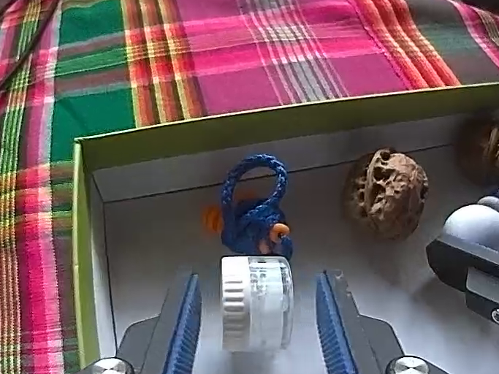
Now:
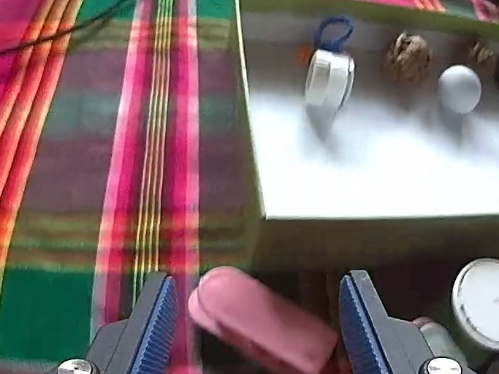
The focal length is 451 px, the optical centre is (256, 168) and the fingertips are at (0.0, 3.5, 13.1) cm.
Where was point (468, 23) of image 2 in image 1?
[472, 93]
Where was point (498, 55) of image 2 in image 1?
out of view
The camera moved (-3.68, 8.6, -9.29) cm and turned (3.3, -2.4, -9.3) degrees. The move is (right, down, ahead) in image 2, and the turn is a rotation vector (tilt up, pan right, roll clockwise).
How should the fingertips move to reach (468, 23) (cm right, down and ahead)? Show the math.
Match in image 1: (472, 93)
Lens distortion: too large to triangulate
Depth ≈ 25.0 cm
Right of the camera ≈ 13.3 cm
Down from the camera ≈ -9.1 cm
Offset = (right, down, depth) - fingertips = (13.3, -9.1, 25.0) - (0.0, 3.5, 13.1) = (13.3, -12.6, 11.9) cm
Between the fingers? no
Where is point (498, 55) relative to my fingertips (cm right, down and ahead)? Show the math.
Match in image 1: out of view, so can't triangulate
Depth ≈ 26.7 cm
Right of the camera ≈ 16.4 cm
Down from the camera ≈ -7.7 cm
Offset = (right, down, depth) - fingertips = (16.4, -7.7, 26.7) - (0.0, 3.5, 13.1) = (16.4, -11.2, 13.6) cm
Between the fingers? no
